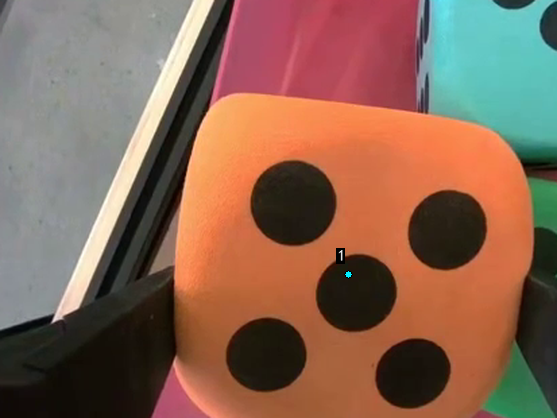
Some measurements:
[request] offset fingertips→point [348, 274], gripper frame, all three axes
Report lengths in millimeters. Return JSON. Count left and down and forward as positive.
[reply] {"left_mm": 1, "down_mm": -9, "forward_mm": -13}
